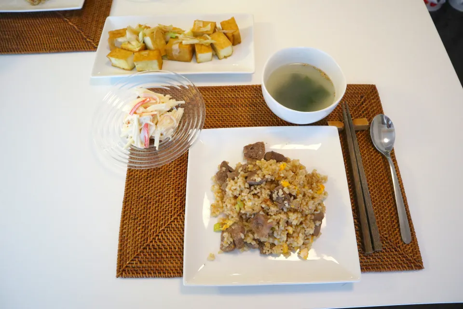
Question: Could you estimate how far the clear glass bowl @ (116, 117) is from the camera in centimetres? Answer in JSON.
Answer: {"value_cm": 52.8}

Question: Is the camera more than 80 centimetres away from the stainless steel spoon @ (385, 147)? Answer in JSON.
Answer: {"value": false}

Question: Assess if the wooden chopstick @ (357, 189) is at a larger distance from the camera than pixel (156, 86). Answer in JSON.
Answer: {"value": false}

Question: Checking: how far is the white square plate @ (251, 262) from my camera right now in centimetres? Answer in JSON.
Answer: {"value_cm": 41.8}

